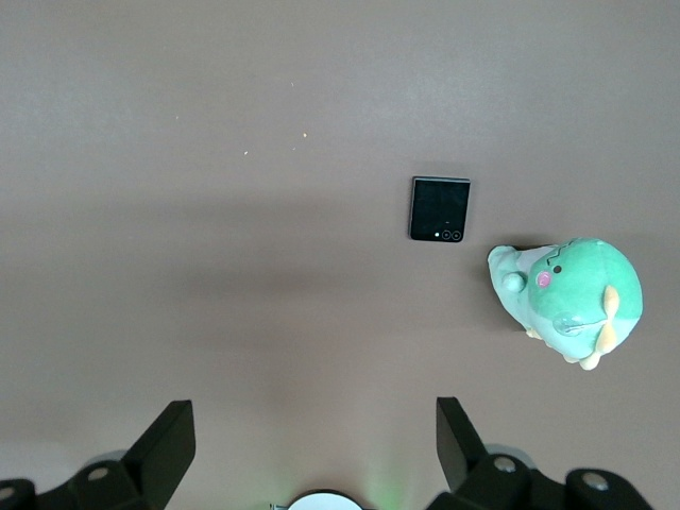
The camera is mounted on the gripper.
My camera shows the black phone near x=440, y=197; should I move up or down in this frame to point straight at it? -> Up, as the camera sees it.
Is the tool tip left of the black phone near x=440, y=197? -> Yes
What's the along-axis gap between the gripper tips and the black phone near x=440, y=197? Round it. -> 38 centimeters in the pointing direction.
